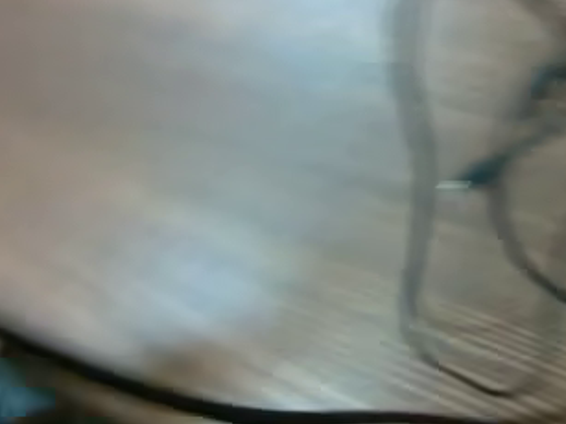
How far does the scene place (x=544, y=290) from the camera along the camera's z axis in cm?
31.6

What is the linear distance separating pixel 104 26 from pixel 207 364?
0.264 m

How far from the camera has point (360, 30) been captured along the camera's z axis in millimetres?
345

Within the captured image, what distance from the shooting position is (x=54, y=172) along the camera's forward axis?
1.734ft

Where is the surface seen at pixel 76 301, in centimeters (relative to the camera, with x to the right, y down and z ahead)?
(-17.7, 7.8, 55.4)

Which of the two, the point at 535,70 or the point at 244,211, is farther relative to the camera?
the point at 244,211

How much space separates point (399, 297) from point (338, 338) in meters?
0.058

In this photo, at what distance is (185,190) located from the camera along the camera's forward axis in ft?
1.477

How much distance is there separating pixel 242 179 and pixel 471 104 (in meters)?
0.169

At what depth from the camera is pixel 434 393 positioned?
371mm

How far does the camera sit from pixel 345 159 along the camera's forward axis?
0.369 m

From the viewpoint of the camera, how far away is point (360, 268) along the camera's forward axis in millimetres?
382

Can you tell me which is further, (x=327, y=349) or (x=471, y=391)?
(x=327, y=349)

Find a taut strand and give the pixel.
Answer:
(341, 413)

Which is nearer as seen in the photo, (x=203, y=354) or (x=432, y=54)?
(x=432, y=54)

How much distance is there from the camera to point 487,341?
13.48 inches

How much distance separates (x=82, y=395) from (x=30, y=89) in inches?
10.93

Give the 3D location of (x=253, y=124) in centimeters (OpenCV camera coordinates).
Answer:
(-1.8, -5.8, 40.3)
